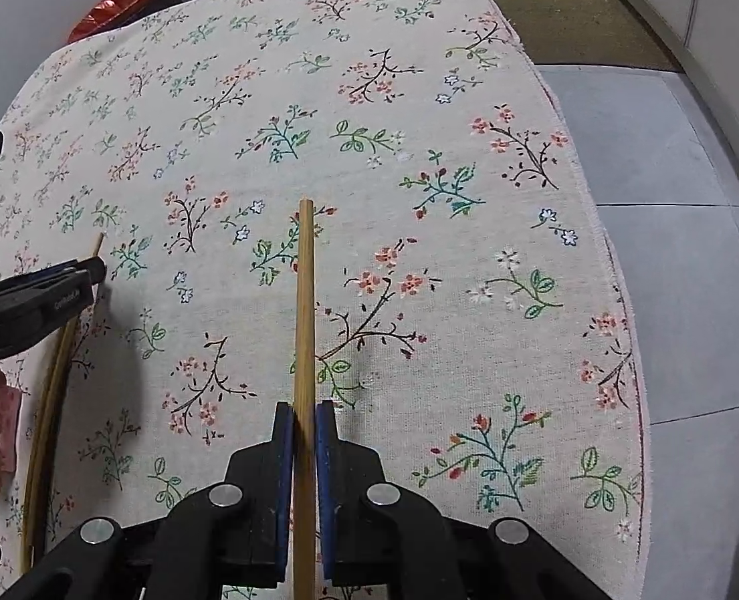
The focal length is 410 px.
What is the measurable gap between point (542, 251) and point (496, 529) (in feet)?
0.441

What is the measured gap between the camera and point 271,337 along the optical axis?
19.1 centimetres

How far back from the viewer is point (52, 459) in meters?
0.196

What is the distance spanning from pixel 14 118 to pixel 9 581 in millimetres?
541

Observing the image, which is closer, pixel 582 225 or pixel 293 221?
pixel 582 225

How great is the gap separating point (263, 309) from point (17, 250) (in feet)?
0.966

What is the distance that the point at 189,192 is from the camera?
9.52 inches

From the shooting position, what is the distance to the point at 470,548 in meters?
0.069

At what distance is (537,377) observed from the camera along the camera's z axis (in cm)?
15.4

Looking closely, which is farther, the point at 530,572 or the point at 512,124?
the point at 512,124

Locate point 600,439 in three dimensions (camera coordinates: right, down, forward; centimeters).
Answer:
(9.3, 5.3, 13.8)

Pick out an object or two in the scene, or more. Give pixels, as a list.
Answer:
- red bag (124, 1)

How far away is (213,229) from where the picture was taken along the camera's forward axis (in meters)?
0.226

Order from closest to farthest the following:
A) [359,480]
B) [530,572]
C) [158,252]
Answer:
[530,572]
[359,480]
[158,252]

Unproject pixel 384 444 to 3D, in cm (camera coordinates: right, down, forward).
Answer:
(0.7, 5.8, 16.0)

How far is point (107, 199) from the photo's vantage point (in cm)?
26.5

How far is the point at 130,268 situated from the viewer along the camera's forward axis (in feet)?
0.765

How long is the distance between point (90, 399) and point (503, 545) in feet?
0.791
